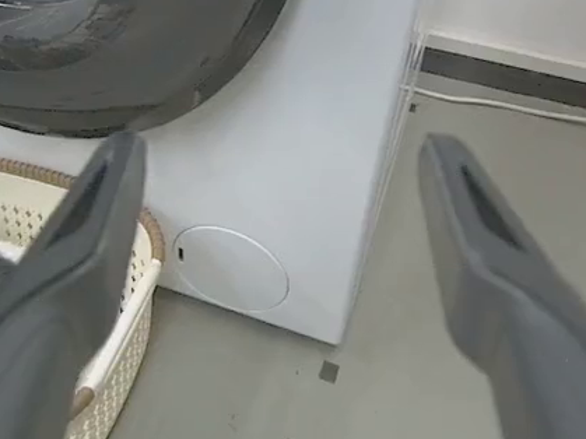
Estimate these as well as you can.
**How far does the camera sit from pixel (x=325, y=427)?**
647 millimeters

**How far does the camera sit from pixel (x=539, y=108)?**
1003 millimeters

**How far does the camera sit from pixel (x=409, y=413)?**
664 millimeters

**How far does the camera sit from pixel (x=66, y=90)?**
478 millimeters

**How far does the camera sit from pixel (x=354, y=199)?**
525 millimeters

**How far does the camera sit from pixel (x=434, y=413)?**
667 millimeters

